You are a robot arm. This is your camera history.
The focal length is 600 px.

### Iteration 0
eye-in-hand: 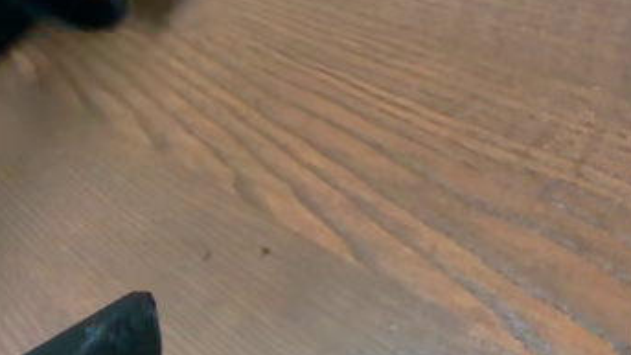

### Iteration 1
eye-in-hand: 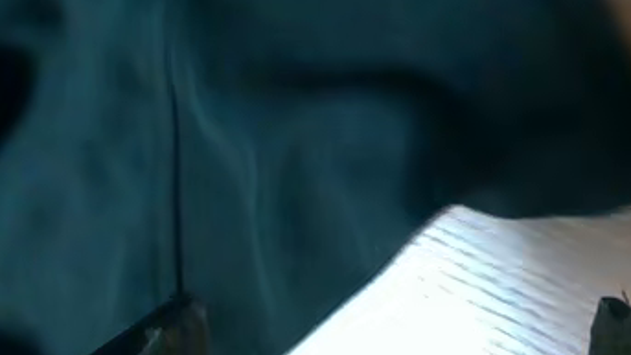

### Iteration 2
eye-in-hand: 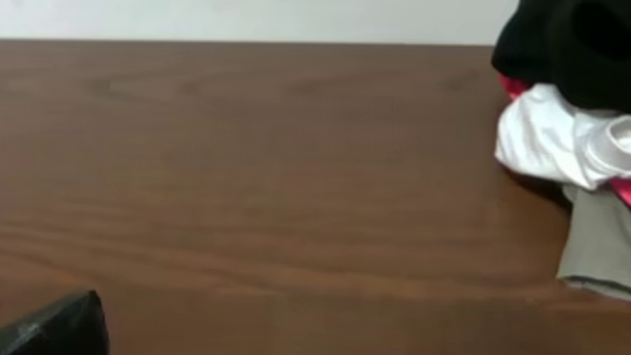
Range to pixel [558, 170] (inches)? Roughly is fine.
13 in

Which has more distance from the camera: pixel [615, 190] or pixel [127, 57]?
Pixel [127, 57]

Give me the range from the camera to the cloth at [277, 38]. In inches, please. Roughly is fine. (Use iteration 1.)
7 in

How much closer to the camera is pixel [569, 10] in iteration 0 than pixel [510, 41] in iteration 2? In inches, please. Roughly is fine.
3 in

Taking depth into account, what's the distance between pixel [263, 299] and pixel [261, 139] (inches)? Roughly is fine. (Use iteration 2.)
7 in

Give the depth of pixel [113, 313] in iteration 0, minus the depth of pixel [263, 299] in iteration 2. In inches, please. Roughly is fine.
-10 in

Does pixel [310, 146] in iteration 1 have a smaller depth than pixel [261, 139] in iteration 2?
Yes

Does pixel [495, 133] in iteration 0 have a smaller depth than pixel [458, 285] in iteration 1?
No

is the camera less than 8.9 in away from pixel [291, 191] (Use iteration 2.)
No

